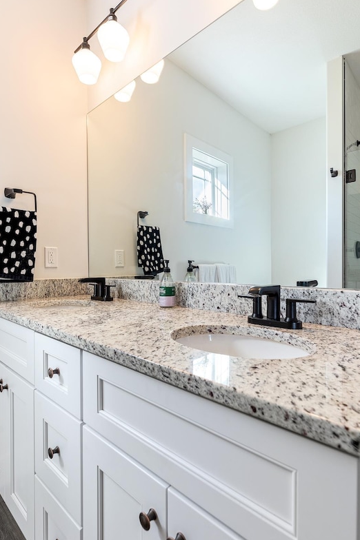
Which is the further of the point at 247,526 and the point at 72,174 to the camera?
the point at 72,174

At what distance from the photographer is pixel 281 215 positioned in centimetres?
106

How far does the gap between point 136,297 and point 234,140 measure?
2.90 feet

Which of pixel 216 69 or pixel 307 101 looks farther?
pixel 216 69

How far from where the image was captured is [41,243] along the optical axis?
173 centimetres

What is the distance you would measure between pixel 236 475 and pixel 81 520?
58 cm

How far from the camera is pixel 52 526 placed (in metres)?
0.94

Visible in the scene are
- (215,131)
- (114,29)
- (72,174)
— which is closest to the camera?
(215,131)

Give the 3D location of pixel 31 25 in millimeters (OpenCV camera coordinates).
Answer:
(-789, -1297, 1690)

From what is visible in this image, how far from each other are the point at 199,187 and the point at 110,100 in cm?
91

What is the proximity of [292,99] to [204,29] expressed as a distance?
0.57m

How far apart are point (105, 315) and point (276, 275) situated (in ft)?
2.07

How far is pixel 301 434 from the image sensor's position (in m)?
0.38

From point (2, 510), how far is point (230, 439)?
1489mm

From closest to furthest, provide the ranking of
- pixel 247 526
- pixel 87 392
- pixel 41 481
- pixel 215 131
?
pixel 247 526 < pixel 87 392 < pixel 41 481 < pixel 215 131

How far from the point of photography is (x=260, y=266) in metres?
1.10

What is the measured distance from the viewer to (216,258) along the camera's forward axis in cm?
127

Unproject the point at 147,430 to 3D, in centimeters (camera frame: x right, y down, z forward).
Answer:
(-6, 31, 60)

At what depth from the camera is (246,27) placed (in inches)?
45.4

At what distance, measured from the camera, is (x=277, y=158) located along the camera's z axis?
3.50 ft

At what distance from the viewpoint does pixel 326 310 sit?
0.92 metres

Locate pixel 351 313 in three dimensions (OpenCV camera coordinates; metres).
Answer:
(0.48, 0.12, 0.87)

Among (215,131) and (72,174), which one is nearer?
(215,131)
